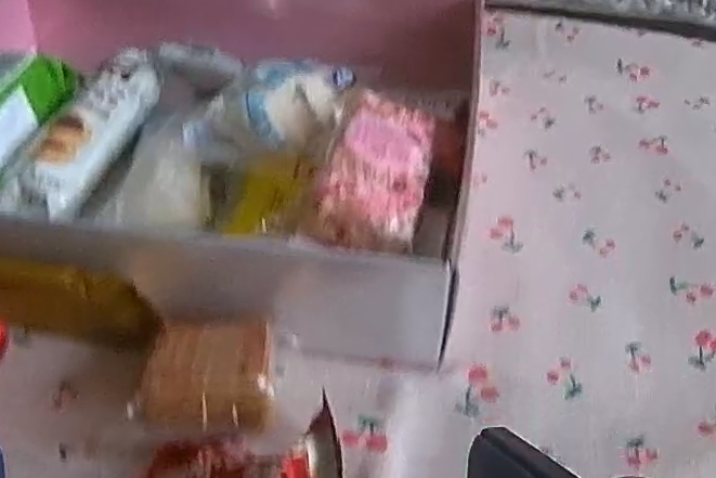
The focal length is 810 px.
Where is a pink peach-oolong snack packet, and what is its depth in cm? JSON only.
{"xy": [365, 203], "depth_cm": 24.9}
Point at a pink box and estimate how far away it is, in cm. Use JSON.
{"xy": [335, 300], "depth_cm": 24.2}
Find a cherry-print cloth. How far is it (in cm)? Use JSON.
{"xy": [702, 296], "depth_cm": 26.1}
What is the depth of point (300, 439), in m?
0.20
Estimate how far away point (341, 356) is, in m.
0.26
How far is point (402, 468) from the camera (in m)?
0.23
